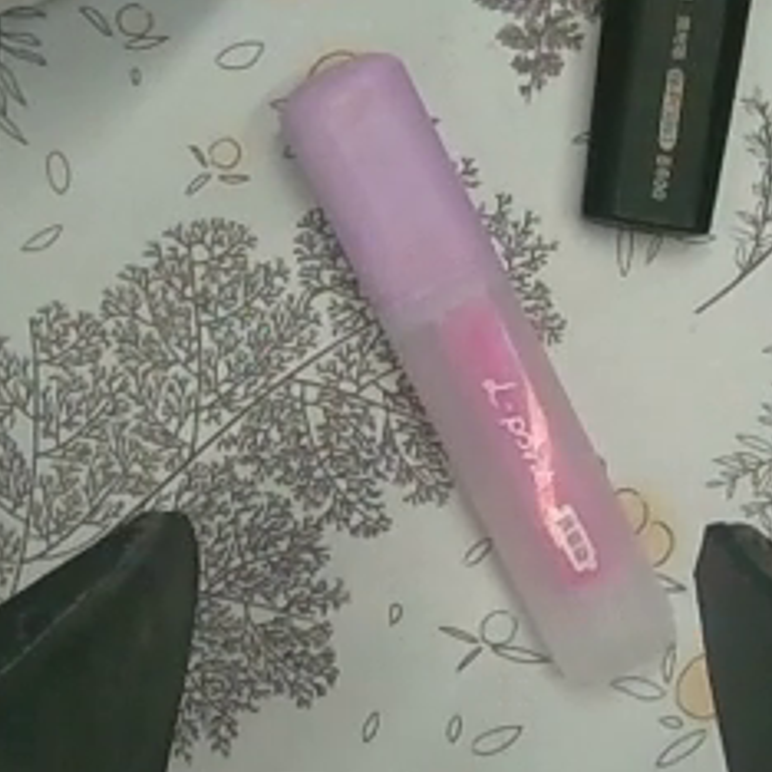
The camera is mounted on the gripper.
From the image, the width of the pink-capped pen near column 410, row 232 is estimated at 2.3 centimetres.
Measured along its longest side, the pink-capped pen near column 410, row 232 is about 11.8 centimetres.
